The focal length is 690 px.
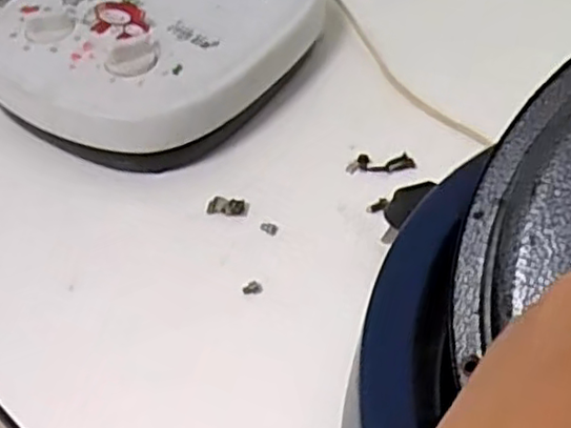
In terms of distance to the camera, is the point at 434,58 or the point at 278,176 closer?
the point at 278,176

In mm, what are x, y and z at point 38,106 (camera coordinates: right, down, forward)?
(-140, -61, 381)

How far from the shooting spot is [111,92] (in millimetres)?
374

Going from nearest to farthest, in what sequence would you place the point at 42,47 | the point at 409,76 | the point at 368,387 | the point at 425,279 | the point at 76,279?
the point at 368,387 → the point at 425,279 → the point at 76,279 → the point at 42,47 → the point at 409,76

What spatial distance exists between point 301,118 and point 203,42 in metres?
0.078

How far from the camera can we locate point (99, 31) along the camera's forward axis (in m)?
0.412

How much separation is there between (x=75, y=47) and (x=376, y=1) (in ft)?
0.770

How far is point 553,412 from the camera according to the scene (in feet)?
0.474

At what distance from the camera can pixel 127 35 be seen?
40.7 cm

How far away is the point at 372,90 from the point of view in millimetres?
459

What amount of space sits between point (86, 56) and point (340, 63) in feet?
0.571

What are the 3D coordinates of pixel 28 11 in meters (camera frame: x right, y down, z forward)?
(-0.162, -0.128, 0.423)

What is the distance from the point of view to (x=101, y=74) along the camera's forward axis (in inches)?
15.08

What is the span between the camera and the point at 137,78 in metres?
0.383

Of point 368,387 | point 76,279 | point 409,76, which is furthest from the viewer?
point 409,76

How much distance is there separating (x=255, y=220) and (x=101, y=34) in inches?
5.91

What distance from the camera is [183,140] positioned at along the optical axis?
0.380 meters

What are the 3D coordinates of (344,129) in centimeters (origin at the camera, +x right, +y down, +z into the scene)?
(3.6, -5.2, 43.3)

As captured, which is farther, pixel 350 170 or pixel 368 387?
pixel 350 170

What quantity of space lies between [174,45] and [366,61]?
14.4cm

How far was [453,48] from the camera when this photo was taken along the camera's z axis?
1.595ft

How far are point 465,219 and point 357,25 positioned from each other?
0.266 meters

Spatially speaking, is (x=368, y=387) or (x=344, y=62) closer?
(x=368, y=387)
